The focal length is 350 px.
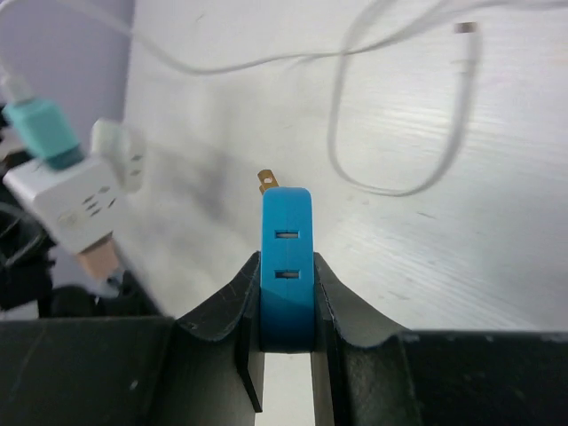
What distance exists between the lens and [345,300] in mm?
92

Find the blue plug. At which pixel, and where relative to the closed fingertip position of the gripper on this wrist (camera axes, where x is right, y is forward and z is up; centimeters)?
(286,222), offset (0.0, -3.0, 1.7)

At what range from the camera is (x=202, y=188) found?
46.3cm

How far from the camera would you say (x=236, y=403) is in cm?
7.8

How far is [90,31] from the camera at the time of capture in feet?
2.17

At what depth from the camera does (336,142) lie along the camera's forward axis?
284mm

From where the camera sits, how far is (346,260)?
0.27 m

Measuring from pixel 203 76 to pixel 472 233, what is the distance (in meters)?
0.40

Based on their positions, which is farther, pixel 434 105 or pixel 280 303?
pixel 434 105

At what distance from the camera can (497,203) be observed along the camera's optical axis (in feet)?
0.63

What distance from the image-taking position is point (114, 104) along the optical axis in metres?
0.73

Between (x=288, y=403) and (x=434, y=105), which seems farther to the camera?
(x=288, y=403)

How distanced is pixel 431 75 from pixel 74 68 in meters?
0.70

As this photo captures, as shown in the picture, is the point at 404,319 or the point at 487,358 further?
the point at 404,319

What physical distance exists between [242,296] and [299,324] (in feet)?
0.07

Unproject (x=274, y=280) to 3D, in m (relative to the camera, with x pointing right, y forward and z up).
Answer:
(-0.005, 0.111, -0.020)

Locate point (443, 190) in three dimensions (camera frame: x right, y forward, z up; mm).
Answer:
(94, 215, 17)

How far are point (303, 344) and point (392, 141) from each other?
0.18m
